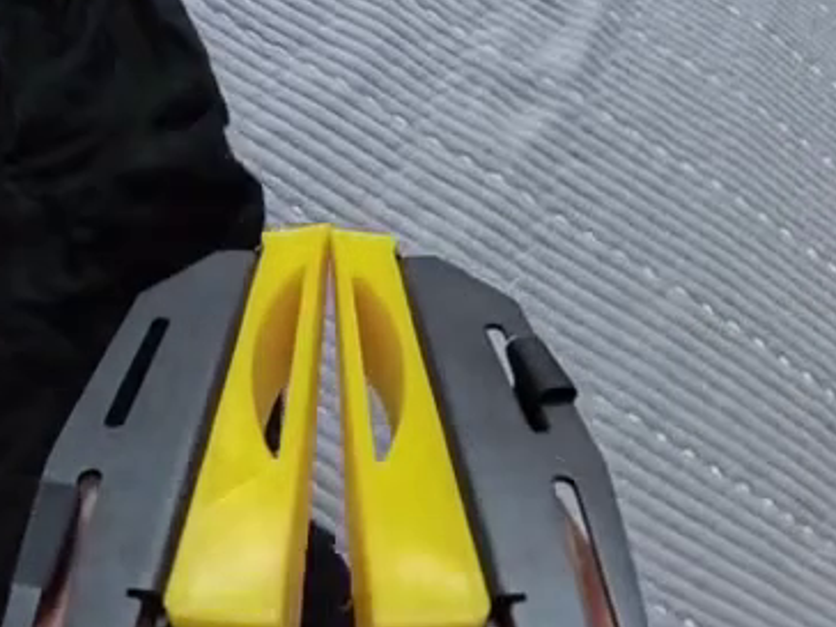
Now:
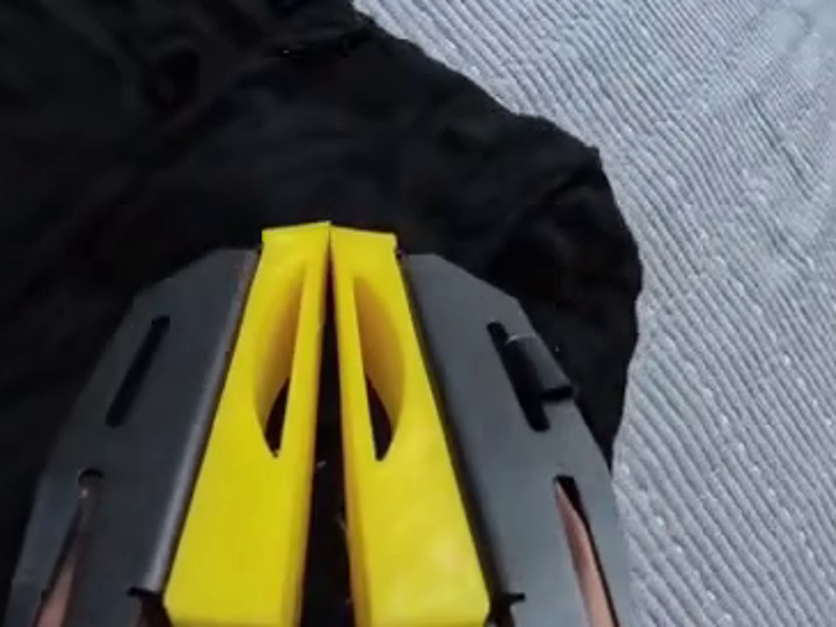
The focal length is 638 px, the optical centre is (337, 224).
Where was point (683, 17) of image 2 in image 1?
out of view
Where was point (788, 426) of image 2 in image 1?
[585, 293]
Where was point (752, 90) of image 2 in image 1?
out of view
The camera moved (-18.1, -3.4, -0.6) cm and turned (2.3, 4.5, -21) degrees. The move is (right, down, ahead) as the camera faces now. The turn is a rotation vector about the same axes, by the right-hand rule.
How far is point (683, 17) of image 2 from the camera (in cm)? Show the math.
In image 1: out of view, so can't triangulate
Depth ≈ 37.2 cm
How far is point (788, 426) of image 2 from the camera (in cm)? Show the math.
In image 1: (585, 293)
Lens distortion: too large to triangulate
Depth ≈ 29.7 cm
